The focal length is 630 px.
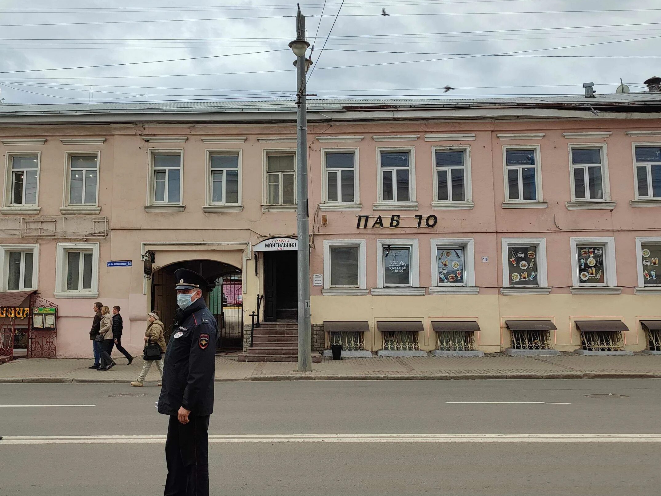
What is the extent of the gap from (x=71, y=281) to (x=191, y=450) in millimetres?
16202

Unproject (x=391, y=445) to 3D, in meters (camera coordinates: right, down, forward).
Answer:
(0.70, 2.30, 7.45)

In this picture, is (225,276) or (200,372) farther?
(225,276)

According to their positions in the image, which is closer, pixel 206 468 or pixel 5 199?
pixel 206 468

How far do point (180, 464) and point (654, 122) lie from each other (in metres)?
19.6

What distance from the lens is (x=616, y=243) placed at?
19.8 m

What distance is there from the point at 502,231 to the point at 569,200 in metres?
2.31

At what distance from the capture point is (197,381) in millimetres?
4906

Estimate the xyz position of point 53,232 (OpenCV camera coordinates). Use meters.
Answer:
(-8.66, -0.49, 19.25)

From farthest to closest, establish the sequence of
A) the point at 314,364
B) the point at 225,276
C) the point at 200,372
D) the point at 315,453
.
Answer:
the point at 225,276, the point at 314,364, the point at 315,453, the point at 200,372

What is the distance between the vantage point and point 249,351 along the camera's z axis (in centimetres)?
1821

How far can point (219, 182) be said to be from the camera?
19916 mm

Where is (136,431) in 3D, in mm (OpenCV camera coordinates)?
(-2576, 2431, 8293)

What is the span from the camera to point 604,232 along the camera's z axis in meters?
19.8

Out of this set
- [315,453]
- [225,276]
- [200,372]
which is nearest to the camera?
[200,372]

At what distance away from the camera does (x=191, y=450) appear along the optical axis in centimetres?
495

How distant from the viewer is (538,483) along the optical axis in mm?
5988

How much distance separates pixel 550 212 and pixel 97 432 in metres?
15.7

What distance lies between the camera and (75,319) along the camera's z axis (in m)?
18.9

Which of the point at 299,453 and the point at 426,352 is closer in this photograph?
the point at 299,453

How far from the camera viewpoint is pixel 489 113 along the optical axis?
19768 mm

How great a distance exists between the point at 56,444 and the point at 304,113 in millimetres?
10617

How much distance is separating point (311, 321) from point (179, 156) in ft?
22.0
